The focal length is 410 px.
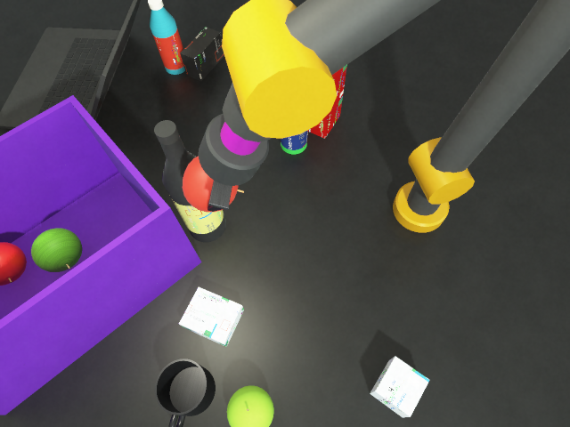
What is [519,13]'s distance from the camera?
3.598ft

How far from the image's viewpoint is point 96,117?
0.960m

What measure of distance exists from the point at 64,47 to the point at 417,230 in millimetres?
995

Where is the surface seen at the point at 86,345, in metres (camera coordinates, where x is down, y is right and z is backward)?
(0.227, -0.341, -0.699)

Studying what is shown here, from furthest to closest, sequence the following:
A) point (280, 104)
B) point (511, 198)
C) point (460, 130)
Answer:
point (511, 198), point (460, 130), point (280, 104)

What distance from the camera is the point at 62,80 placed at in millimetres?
1006

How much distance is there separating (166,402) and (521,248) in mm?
696

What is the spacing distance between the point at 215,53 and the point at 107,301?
2.164 ft

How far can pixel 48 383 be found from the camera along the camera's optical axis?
27.19 inches

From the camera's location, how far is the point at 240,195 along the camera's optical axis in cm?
85.4

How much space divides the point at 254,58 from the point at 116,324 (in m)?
0.585

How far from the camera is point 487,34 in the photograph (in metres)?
1.063

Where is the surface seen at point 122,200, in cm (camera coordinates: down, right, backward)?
(-2.7, -34.1, -85.2)

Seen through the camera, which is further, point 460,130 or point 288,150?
point 288,150

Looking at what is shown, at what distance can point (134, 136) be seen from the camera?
93.5 centimetres

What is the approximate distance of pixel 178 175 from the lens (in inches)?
24.34

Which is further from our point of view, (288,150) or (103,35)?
(103,35)
